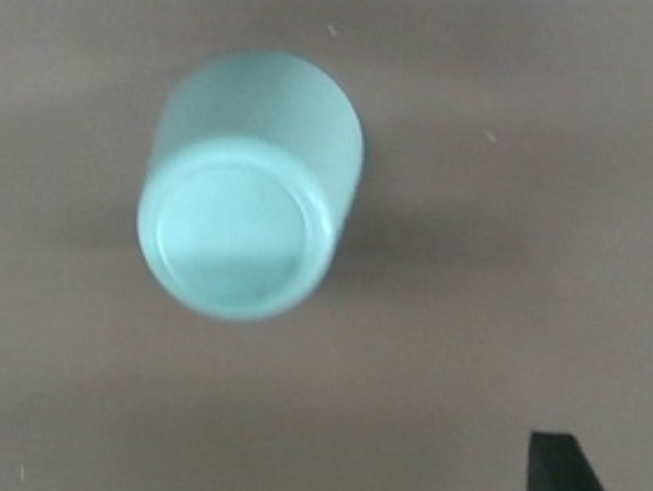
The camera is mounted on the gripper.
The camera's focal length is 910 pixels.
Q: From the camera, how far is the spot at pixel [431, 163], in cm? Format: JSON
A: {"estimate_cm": 33.8}
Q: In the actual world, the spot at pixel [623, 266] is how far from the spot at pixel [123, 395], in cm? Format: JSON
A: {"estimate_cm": 20.6}
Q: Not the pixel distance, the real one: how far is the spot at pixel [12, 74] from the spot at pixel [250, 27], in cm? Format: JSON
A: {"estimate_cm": 8.9}
